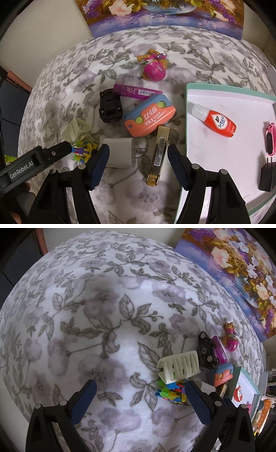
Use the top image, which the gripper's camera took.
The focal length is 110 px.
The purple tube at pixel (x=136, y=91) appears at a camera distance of 160 millimeters.
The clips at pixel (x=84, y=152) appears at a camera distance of 133 millimeters.
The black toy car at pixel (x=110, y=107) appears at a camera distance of 148 millimeters.
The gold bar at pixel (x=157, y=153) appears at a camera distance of 124 millimeters.
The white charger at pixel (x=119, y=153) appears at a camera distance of 129 millimeters.
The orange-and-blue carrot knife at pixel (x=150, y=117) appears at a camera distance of 138 millimeters.
